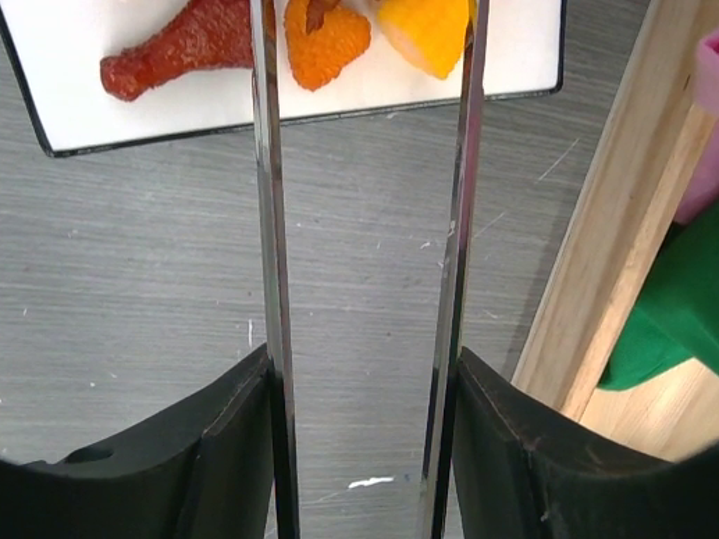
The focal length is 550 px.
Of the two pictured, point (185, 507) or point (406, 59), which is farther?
point (406, 59)

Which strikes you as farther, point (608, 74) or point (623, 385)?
point (623, 385)

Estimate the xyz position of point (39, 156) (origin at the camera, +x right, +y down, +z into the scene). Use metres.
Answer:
(-0.132, -0.047, 0.229)

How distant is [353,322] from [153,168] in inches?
5.11

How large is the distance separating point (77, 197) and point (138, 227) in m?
0.027

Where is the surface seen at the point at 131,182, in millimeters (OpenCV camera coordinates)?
(-100, -38, 243)

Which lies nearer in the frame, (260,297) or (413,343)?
(260,297)

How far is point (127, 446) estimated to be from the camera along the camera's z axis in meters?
0.078

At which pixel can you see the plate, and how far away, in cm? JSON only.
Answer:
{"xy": [184, 103], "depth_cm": 21.4}

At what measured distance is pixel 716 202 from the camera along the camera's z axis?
0.941ft

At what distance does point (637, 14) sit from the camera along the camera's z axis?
25.8 cm

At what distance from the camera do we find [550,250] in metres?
0.312

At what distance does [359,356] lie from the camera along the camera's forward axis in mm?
316

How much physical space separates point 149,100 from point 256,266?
9.4 centimetres

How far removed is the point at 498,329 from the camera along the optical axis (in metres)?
0.330

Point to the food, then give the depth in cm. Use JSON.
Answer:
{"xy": [326, 40], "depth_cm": 20.7}

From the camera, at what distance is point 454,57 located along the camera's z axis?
20.6cm

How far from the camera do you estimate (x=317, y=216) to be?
0.269m

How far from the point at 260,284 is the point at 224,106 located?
0.094 meters
